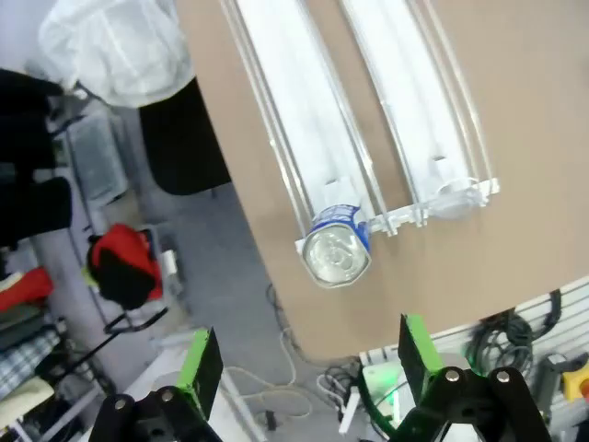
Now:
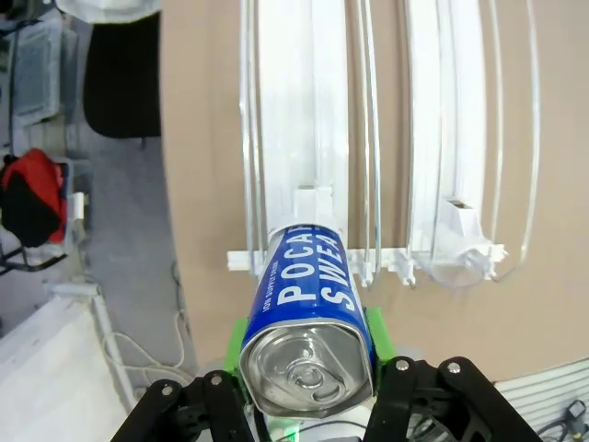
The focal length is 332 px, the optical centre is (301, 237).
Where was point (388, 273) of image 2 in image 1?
[410, 224]
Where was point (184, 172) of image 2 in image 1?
[252, 196]
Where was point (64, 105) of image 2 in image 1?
[131, 180]
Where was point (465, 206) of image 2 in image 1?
[442, 158]
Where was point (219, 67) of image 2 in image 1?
[252, 121]
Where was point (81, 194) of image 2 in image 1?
[170, 252]
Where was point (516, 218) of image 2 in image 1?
[498, 155]
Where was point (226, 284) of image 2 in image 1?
[301, 265]
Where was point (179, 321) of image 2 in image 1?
[284, 340]
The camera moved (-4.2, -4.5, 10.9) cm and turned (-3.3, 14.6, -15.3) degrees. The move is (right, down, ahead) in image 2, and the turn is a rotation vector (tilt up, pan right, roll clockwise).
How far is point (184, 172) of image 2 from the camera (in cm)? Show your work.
Match in image 1: (252, 196)
Lens distortion: too large to triangulate
Depth by eye ≈ 25.8 cm
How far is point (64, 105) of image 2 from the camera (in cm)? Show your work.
Match in image 1: (131, 180)
Lens distortion: too large to triangulate
Depth by eye ≈ 107.2 cm
